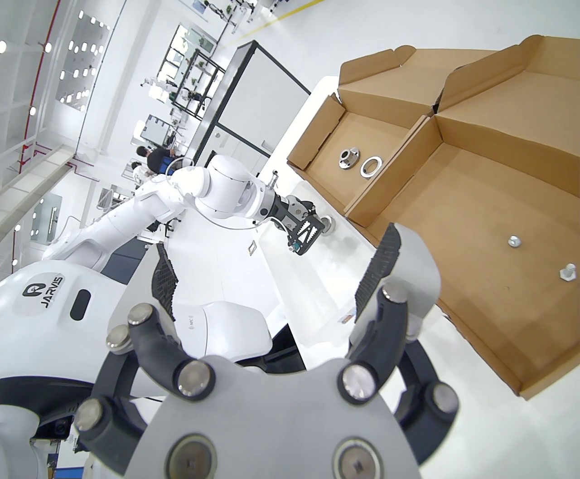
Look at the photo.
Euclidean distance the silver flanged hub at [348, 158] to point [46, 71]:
6.66 m
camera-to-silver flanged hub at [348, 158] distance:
0.52 m
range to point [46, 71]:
3.95 m
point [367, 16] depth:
1.82 m
